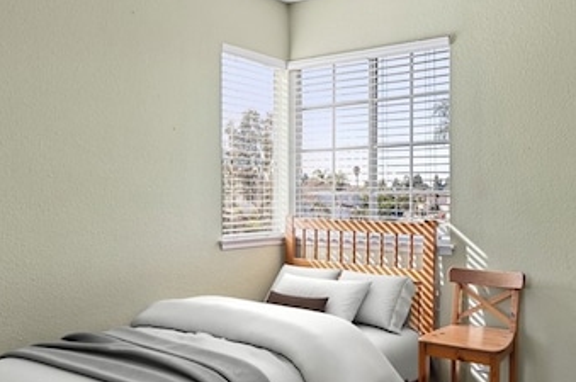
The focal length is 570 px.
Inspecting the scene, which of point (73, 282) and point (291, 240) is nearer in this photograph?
point (73, 282)

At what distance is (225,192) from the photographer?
383cm

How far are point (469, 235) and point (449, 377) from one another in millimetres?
896

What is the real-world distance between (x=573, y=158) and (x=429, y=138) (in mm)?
930

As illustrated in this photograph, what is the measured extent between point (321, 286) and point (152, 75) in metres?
1.54

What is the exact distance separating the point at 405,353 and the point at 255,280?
4.01 ft

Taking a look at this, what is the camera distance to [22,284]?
2.89 meters

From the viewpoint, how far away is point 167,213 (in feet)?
11.4

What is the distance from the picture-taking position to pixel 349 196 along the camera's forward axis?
394 cm

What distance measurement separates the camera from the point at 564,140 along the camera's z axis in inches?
113

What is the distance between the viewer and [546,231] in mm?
2925

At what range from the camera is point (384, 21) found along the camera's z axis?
367 centimetres

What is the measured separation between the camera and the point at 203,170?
3.68 meters

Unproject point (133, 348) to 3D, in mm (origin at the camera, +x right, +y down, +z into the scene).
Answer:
(-624, 658, 2509)

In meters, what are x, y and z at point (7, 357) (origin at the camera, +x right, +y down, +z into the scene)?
(-1.16, 0.71, 2.65)

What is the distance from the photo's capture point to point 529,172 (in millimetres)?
2996

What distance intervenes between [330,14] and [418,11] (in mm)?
703

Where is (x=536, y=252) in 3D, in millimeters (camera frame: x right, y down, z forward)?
(1358, 335, 2964)

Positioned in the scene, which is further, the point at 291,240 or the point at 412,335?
the point at 291,240

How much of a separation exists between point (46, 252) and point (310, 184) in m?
1.80
